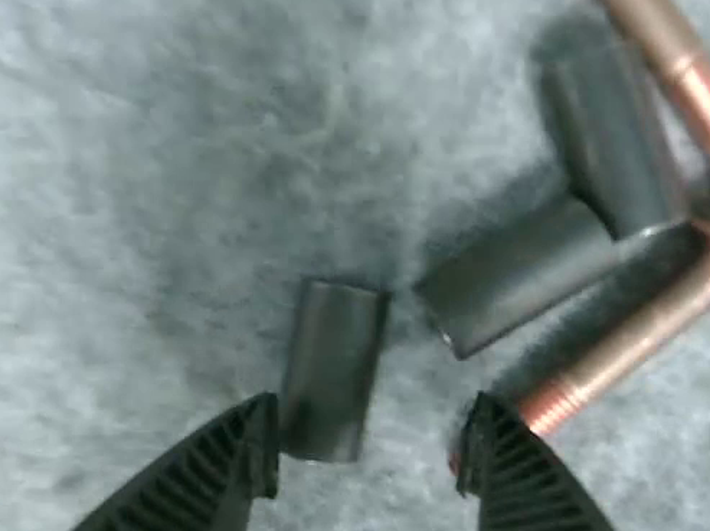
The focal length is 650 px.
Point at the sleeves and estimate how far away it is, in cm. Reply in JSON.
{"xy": [333, 370], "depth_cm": 12.3}
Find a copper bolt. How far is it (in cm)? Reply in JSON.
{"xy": [671, 36], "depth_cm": 11.6}
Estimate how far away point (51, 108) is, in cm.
13.9
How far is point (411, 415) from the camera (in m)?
0.133
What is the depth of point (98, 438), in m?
0.141
